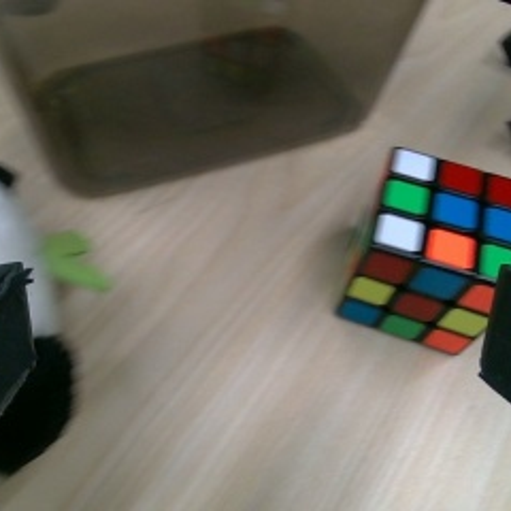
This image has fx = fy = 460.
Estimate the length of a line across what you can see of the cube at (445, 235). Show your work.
Physical size ≈ 7.3 cm
Endpoints: (411, 336), (468, 169)
Size in pixels = √((468 - 411)² + (336 - 169)²) = 176 px
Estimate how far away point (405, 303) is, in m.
0.186
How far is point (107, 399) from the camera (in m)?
0.191
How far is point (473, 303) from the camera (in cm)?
17.1
